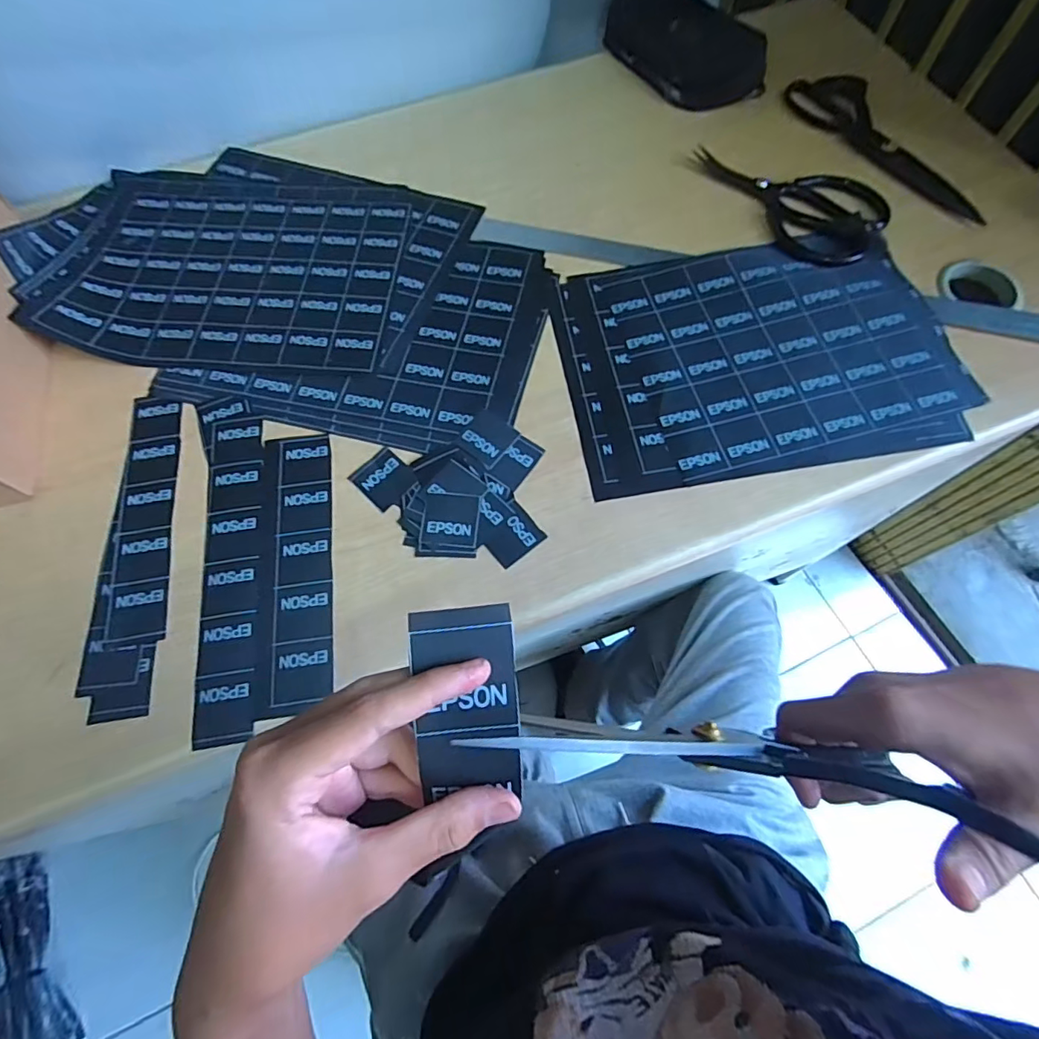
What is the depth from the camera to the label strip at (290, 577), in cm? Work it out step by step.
Opposite edges: (294, 438), (294, 714)
True size across the view ≈ 20.0 cm
Size in pixels = 714 - 438 = 276 px
Focal length ≈ 530 px
Depth = focal length · true size / size in pixels = 530 · 20.0 / 276 = 38.4 cm
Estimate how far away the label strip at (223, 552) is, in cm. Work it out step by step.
Opposite edges: (230, 397), (225, 745)
True size across the view ≈ 25.5 cm
Size in pixels = √((230 - 225)² + (745 - 397)²) = 348 px
Depth = focal length · true size / size in pixels = 530 · 25.5 / 348 = 38.8 cm
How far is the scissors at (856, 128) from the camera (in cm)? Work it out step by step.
Opposite edges: (784, 90), (985, 221)
True size across the view ≈ 24.0 cm
Size in pixels = √((985 - 784)² + (221 - 90)²) = 240 px
Depth = focal length · true size / size in pixels = 530 · 24.0 / 240 = 53.0 cm
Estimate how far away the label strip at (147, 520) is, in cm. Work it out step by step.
Opposite edges: (152, 397), (131, 644)
True size across the view ≈ 18.8 cm
Size in pixels = √((152 - 131)² + (644 - 397)²) = 248 px
Depth = focal length · true size / size in pixels = 530 · 18.8 / 248 = 40.2 cm
